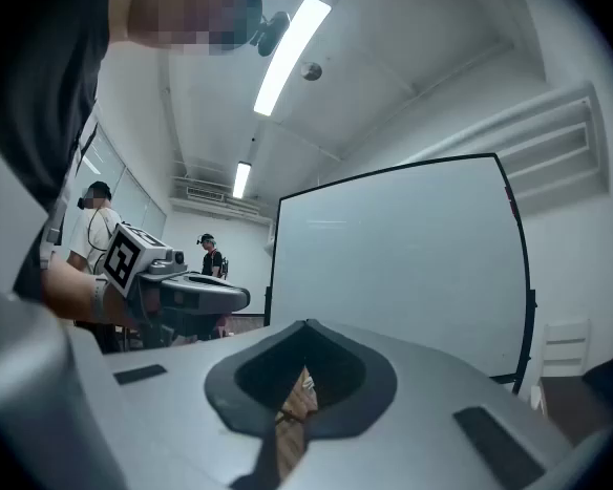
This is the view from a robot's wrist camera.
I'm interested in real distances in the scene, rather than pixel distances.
<question>Find the distance between the spot at (x=229, y=112) and the spot at (x=404, y=305). Roughly is fine.</question>
<answer>approximately 2.9 meters</answer>
<question>The spot at (x=456, y=273) is less than 1 meter from camera, true? Write 1 for yes and 0 for no.</question>
<answer>1</answer>
<question>Find which of the spot at (x=229, y=112) and the spot at (x=331, y=165) lies farther from the camera.</question>
<answer>the spot at (x=331, y=165)</answer>
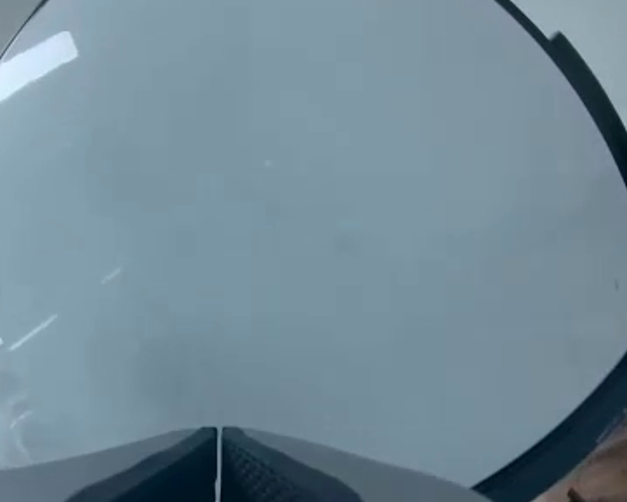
<question>Find the distance between the spot at (x=223, y=179) and the spot at (x=238, y=289). Roughly is fine.</question>
<answer>approximately 0.1 meters</answer>
<question>The spot at (x=153, y=129) is less than 0.087 meters from camera, true? Write 1 for yes and 0 for no.</question>
<answer>0</answer>
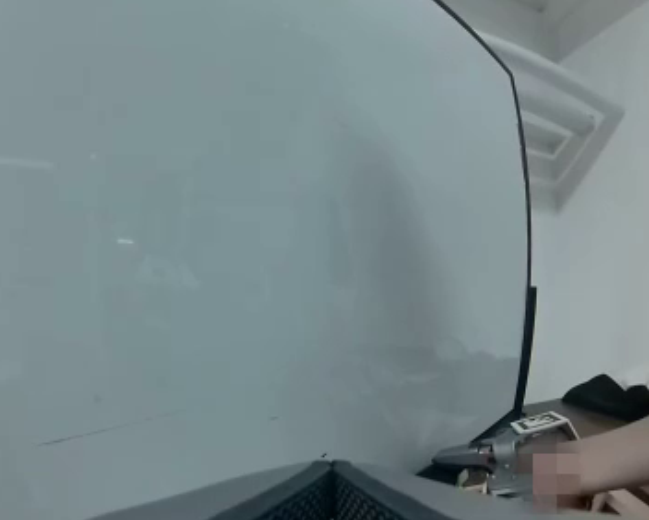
<question>Find the distance between the spot at (x=504, y=240) and the spot at (x=137, y=353). Roughly is fine.</question>
<answer>approximately 0.6 meters</answer>
<question>The spot at (x=253, y=454) is less than 0.12 meters from camera, true? Write 1 for yes and 0 for no.</question>
<answer>0</answer>
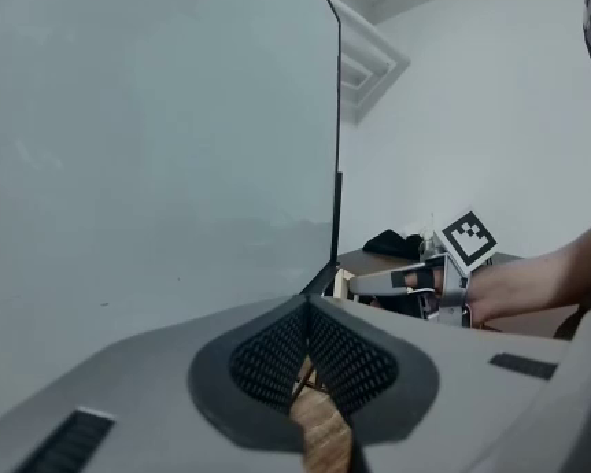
<question>Find the distance between the spot at (x=369, y=82) and the spot at (x=461, y=161). Roughly is fine.</question>
<answer>approximately 1.0 meters</answer>
<question>The spot at (x=458, y=240) is less than 0.1 meters from camera, true? Write 1 for yes and 0 for no.</question>
<answer>0</answer>
